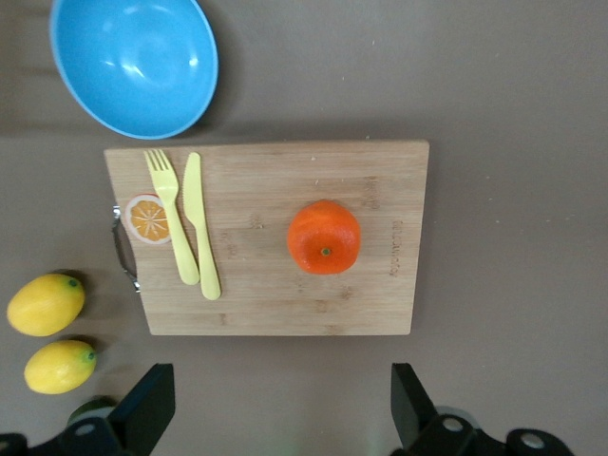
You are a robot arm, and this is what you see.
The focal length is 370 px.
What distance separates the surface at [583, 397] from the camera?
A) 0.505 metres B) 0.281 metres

A

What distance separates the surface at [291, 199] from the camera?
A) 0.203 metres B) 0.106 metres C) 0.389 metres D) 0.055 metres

C

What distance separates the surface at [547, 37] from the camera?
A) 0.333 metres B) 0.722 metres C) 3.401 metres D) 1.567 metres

A

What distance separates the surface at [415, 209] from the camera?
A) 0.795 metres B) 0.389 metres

B

